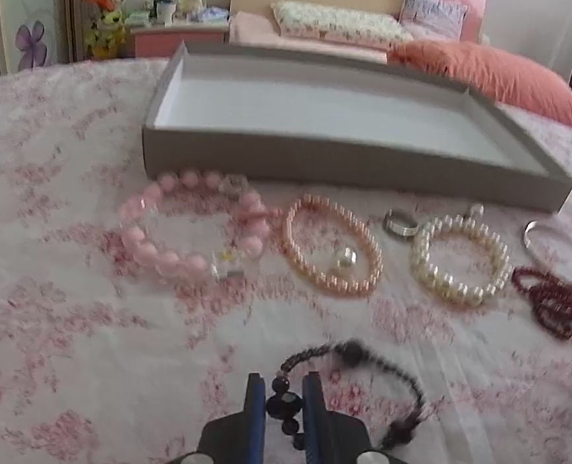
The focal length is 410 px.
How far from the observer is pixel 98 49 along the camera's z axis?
5.873 feet

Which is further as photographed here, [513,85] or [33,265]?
[513,85]

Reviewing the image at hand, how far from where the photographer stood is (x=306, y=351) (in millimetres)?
161

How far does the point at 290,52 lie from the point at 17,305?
1.135ft

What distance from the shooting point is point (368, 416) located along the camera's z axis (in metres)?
0.142

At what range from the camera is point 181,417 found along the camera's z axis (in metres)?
0.132

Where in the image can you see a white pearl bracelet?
(431, 280)

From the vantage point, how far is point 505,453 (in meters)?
0.133

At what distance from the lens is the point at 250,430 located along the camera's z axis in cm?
8.0

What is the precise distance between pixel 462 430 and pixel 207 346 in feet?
0.366

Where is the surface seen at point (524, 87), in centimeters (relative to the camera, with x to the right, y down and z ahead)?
(79.9, -52.1, 114.6)

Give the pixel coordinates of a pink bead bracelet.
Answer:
(154, 247)

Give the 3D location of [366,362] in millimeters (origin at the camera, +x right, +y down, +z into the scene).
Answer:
(34, 54, 161)

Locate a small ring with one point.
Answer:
(401, 225)

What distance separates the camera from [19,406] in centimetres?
12.1

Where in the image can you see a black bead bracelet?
(355, 353)

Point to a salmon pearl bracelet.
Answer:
(312, 273)

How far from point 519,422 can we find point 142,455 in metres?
0.158

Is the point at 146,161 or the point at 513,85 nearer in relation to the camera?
the point at 146,161

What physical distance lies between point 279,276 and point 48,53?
2032mm

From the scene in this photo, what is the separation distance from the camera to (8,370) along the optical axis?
13.0 cm

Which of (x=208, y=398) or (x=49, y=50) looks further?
(x=49, y=50)

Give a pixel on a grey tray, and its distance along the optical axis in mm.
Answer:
(352, 161), 244 mm
